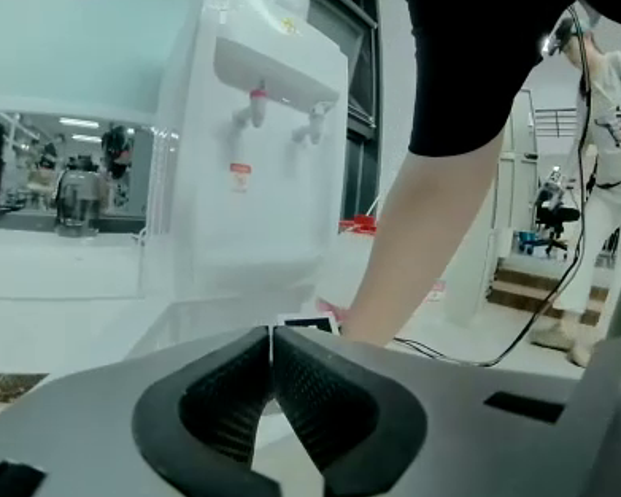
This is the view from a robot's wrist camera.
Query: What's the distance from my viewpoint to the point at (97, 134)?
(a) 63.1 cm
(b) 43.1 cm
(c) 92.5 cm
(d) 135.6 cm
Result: (a) 63.1 cm
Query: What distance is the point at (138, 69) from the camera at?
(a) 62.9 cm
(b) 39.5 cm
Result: (a) 62.9 cm
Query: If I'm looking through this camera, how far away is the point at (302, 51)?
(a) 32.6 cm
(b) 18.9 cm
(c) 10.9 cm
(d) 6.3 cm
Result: (a) 32.6 cm
